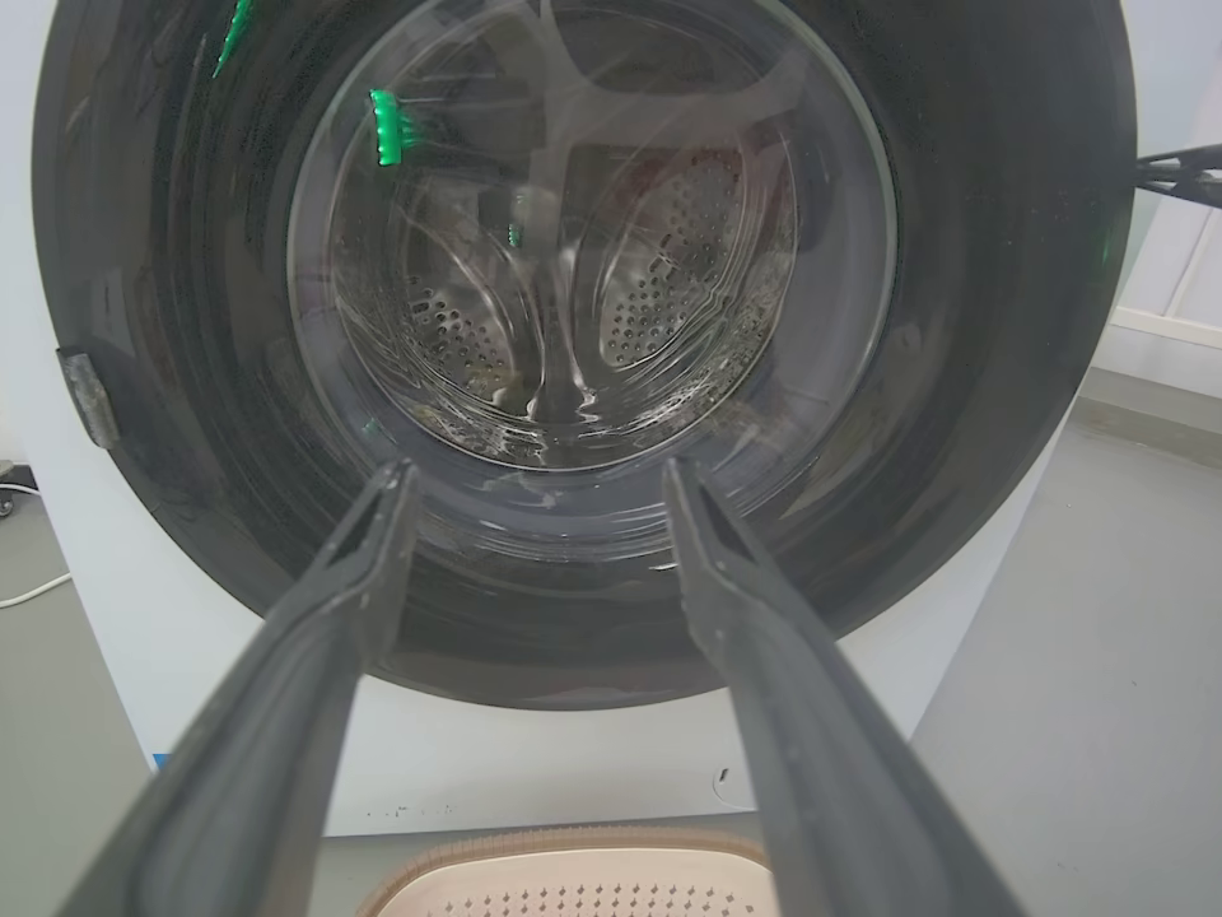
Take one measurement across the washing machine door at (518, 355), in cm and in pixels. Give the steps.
Actual size ≈ 49.2 cm
Edges: (60, 355), (1090, 355)
Size in the image = 1090 − 60 = 1030 px
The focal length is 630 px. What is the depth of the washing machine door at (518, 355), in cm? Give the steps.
Distance = focal length × actual size ÷ size in the image = 630 × 49.2 ÷ 1030 = 30.1 cm
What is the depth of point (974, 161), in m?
0.273
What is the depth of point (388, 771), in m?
0.475
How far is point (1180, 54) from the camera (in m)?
0.281
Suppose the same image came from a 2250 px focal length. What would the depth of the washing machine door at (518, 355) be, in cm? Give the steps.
Distance = focal length × actual size ÷ size in the image = 2250 × 49.2 ÷ 1030 = 107.5 cm
